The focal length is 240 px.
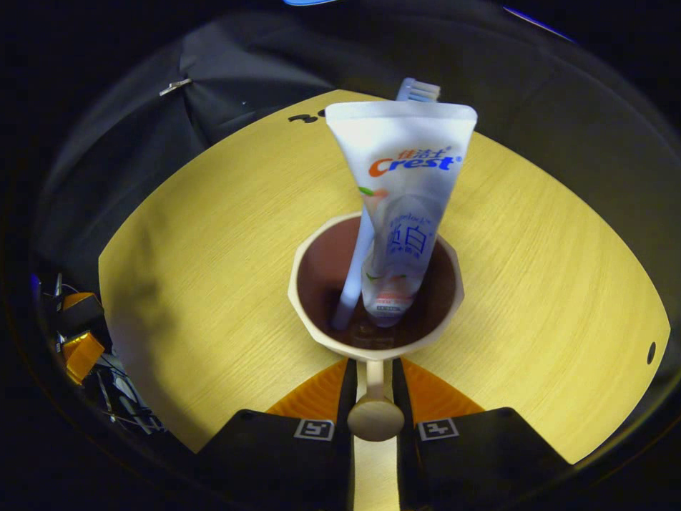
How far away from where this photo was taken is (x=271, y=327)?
207 millimetres

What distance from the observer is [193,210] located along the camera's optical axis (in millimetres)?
320

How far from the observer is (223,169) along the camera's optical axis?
1.176 feet

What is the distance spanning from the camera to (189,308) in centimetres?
23.5

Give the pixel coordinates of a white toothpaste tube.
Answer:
(407, 184)

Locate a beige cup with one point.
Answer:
(314, 334)

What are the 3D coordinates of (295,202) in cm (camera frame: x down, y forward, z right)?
(-7.4, 27.5, -5.7)

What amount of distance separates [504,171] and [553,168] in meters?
0.09

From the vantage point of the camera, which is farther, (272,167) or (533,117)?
(272,167)

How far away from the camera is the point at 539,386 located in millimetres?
121

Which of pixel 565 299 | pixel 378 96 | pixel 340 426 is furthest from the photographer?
pixel 378 96

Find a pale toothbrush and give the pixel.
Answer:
(417,89)

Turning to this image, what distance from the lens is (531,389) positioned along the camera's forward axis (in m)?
0.12

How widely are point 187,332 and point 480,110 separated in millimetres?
533

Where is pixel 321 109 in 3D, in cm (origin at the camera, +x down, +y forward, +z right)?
(-36.3, 40.6, -5.5)

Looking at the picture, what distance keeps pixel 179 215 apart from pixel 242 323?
26.7cm

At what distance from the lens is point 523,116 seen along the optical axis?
17.8 centimetres

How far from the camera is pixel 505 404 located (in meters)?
0.12

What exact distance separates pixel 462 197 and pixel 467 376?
0.723 feet

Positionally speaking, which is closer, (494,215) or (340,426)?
(340,426)
